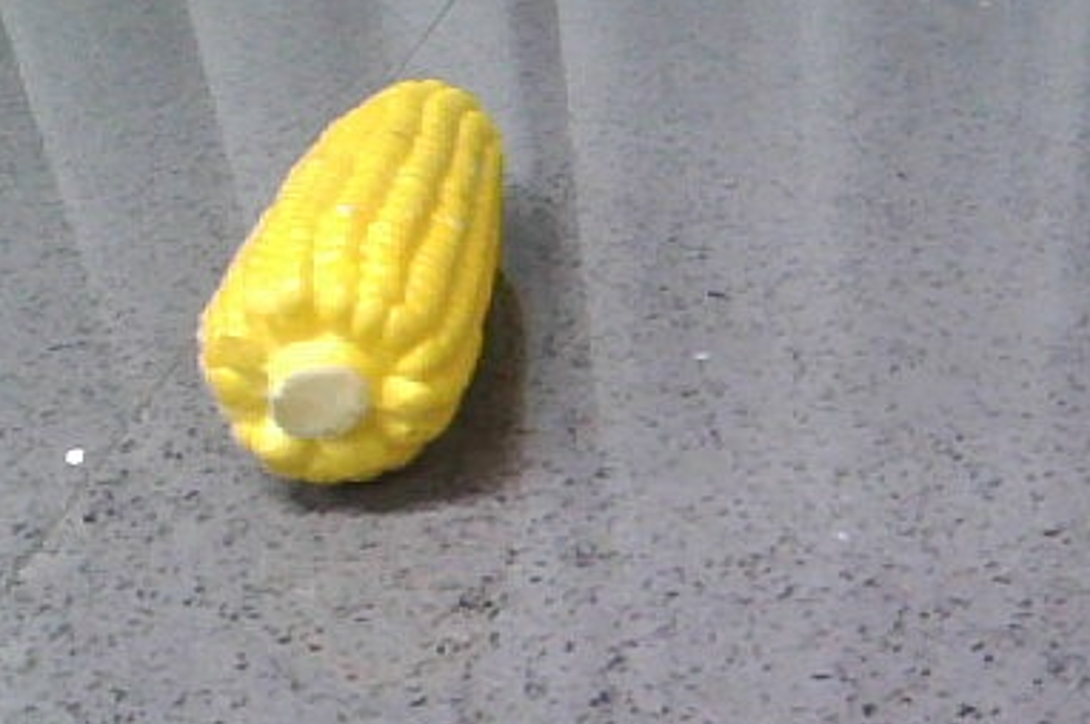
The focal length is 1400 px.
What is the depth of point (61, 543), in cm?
26.1
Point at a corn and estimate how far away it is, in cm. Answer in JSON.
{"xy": [343, 314], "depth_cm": 24.7}
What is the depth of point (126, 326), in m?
0.34
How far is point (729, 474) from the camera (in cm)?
27.5
